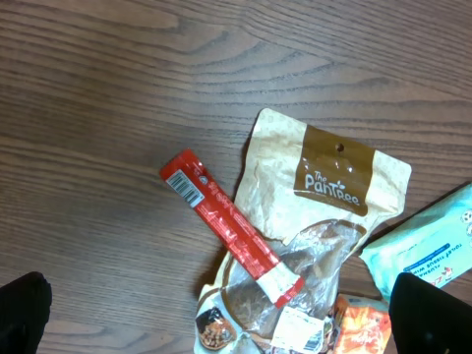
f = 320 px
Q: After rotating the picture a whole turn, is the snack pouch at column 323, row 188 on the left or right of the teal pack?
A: Left
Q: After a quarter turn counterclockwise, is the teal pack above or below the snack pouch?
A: Above
